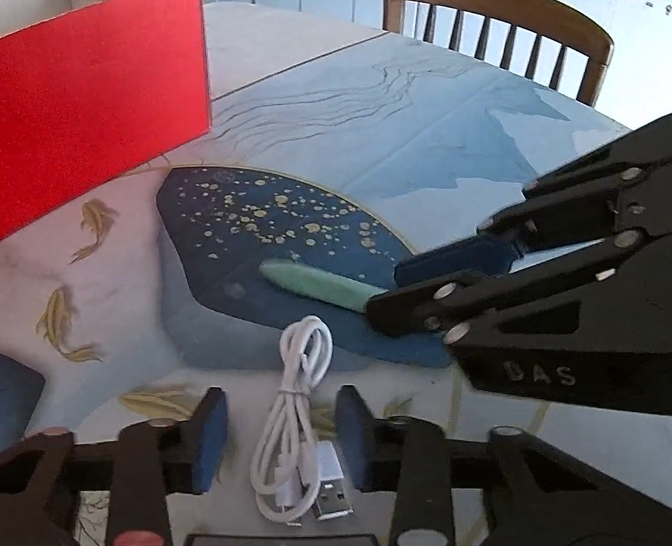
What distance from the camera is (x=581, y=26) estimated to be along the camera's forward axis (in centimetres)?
68.7

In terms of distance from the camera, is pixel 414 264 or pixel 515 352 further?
pixel 414 264

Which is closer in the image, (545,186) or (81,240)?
(545,186)

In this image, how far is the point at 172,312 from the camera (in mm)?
194

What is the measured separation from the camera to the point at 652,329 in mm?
83

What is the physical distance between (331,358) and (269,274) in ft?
0.16

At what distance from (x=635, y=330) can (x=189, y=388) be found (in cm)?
14.6

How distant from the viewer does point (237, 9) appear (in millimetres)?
552

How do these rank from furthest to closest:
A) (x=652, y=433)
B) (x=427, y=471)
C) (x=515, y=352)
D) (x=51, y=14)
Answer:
(x=51, y=14) → (x=652, y=433) → (x=515, y=352) → (x=427, y=471)

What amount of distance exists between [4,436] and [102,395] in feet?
0.14

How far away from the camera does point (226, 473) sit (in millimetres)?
147

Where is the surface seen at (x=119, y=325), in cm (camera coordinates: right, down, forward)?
(-9.0, 2.2, 18.6)

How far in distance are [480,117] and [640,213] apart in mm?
260

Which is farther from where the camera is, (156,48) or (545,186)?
(156,48)

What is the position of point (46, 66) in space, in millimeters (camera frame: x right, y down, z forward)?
(-135, -101, 187)

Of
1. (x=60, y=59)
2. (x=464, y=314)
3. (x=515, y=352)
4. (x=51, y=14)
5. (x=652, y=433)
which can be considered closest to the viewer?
(x=515, y=352)

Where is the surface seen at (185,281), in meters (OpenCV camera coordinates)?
(-0.066, 0.003, 0.207)

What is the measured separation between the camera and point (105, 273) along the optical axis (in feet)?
0.68

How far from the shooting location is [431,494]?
0.07 meters

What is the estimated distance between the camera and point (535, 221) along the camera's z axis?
163mm

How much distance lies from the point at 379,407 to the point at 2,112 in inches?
8.40

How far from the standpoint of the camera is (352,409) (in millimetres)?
119

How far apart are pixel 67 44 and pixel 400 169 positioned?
0.648 ft
